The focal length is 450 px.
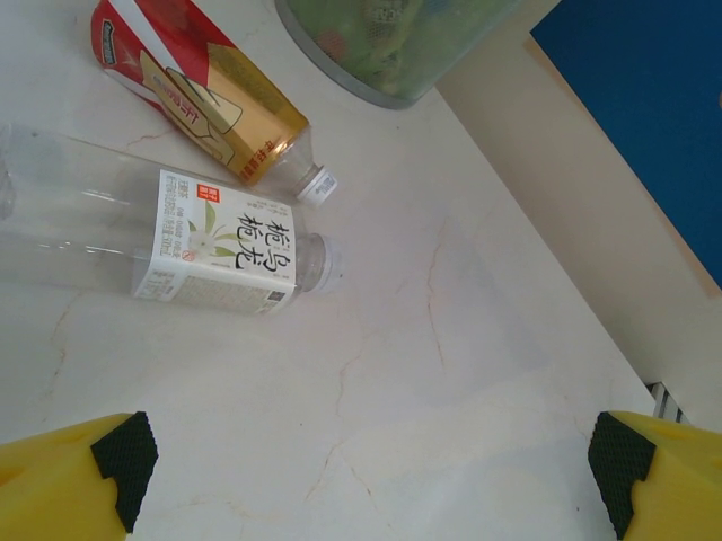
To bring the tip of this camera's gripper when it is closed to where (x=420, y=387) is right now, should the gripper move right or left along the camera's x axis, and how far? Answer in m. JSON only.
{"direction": "right", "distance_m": 0.043}

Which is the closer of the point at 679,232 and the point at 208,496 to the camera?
the point at 208,496

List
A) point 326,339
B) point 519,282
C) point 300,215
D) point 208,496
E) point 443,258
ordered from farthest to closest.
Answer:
point 519,282
point 443,258
point 326,339
point 300,215
point 208,496

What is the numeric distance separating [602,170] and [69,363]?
604 mm

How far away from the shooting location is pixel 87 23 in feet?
1.047

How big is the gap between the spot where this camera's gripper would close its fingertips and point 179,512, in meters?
0.168

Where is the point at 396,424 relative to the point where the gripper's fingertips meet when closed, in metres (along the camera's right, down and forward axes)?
(0.023, 0.074, 0.217)

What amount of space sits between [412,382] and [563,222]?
401 mm

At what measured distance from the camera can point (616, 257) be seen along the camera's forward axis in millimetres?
591

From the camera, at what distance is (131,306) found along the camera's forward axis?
0.798 feet

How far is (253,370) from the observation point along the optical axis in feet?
0.877

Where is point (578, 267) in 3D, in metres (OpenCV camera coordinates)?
(0.306, -0.003, 0.623)

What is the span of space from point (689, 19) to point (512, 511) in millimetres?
537

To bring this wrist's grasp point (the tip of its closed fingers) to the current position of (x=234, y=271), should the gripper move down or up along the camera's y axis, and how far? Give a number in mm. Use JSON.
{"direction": "up", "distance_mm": 34}

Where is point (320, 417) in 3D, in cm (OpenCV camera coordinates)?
(-2.6, 9.3, 27.9)

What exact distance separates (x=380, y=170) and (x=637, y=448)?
0.397m

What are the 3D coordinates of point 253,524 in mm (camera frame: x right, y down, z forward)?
(-56, 132, 227)

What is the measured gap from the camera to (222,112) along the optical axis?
0.284 m

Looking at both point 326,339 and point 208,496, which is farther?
point 326,339

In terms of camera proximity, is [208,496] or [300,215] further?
[300,215]

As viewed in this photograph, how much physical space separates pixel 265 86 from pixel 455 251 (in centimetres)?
25.0

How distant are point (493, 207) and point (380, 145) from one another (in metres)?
0.177

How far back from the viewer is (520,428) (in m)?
0.386

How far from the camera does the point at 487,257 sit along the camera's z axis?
491 millimetres

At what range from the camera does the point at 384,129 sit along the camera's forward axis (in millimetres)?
493

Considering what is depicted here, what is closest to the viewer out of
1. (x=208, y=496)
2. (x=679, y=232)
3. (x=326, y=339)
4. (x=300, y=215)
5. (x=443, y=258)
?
(x=208, y=496)

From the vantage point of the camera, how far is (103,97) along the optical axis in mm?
297
